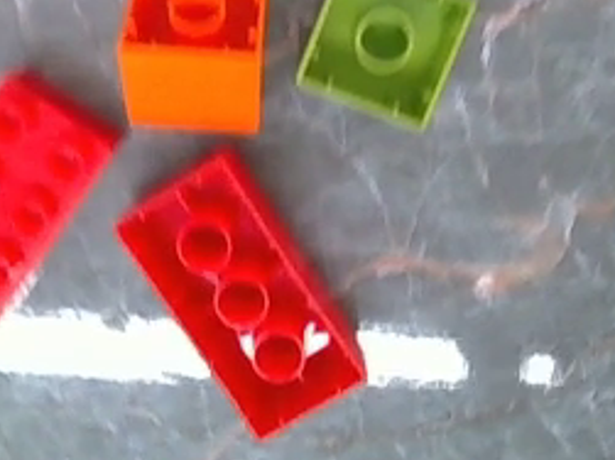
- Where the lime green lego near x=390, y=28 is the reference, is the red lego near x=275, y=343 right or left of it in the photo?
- Left.
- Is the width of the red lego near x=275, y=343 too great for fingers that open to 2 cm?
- Yes.
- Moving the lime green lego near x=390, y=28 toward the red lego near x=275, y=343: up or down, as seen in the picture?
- Down.
